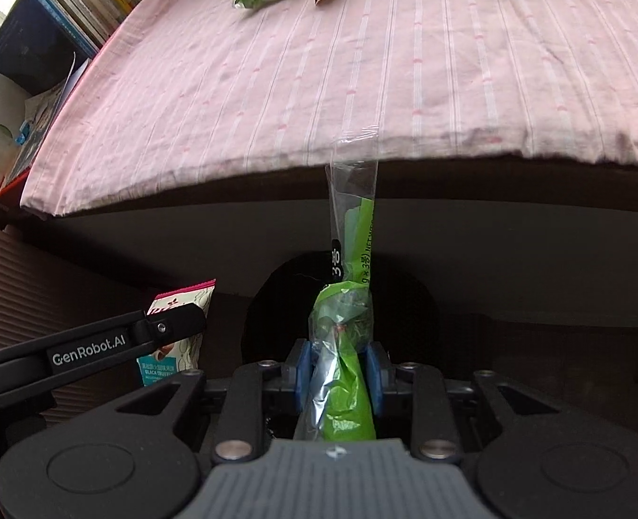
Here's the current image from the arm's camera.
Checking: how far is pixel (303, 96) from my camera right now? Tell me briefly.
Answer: Measured from the camera, pixel (303, 96) is 22 cm away.
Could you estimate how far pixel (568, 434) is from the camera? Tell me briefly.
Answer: The z-distance from the camera to pixel (568, 434) is 5 cm.
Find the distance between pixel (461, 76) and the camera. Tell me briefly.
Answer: Pixel (461, 76) sits 18 cm from the camera.
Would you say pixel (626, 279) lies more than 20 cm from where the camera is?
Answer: yep
